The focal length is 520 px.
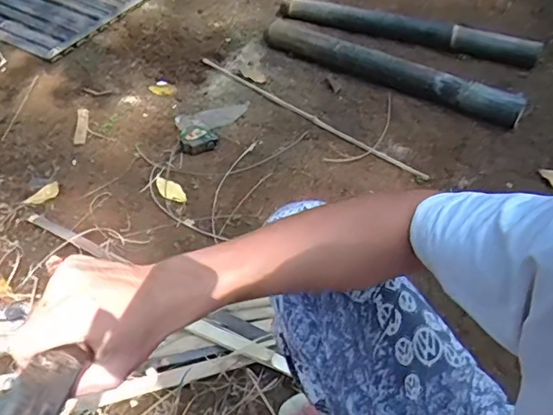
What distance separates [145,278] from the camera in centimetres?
39.1

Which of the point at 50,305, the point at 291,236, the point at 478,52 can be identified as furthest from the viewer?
the point at 478,52

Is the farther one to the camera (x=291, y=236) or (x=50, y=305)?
(x=291, y=236)

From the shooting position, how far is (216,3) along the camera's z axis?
5.753 feet

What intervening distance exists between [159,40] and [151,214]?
2.338 ft

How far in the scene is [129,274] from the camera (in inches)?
15.15

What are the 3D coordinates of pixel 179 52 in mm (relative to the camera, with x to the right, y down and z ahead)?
(-288, -457, 1547)

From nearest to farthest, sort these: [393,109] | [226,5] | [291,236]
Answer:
[291,236] < [393,109] < [226,5]

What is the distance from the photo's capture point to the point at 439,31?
1421mm

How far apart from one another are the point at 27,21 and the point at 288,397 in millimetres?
1495

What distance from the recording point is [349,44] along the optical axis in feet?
4.642

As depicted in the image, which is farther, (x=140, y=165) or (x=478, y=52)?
(x=478, y=52)

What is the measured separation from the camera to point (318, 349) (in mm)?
542

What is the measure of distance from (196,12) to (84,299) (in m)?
1.539

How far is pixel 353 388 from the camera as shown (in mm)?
529

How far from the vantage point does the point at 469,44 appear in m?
1.453

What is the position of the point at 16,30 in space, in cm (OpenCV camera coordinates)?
(-82.6, -56.1, 166.5)

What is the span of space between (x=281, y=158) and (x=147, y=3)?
0.889 metres

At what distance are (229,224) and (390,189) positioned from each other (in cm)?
36.6

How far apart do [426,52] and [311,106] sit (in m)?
0.415

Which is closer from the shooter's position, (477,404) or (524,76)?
(477,404)

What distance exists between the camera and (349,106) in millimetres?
1360

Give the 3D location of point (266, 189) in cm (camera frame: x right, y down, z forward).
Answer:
(-2.3, -3.9, 116.2)
